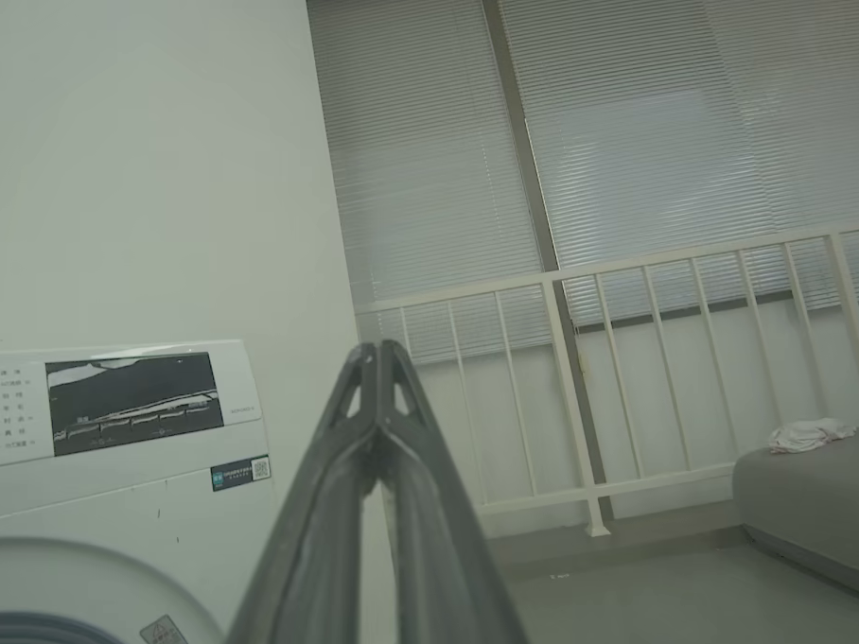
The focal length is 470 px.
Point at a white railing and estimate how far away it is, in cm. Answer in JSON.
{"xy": [830, 233], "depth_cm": 150.8}
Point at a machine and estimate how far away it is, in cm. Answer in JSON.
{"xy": [31, 504], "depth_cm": 37.4}
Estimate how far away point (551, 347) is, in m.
1.65
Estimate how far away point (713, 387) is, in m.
1.58
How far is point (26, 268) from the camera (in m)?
0.43
